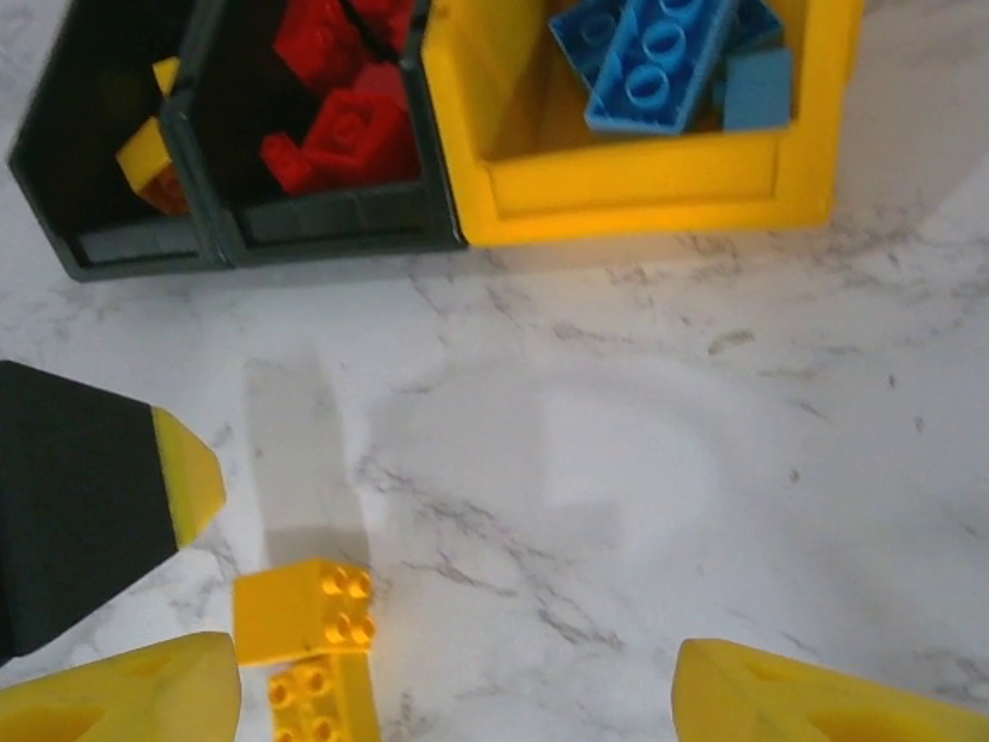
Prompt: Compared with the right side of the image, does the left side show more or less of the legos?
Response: more

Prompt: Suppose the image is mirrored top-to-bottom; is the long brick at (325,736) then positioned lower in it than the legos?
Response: no

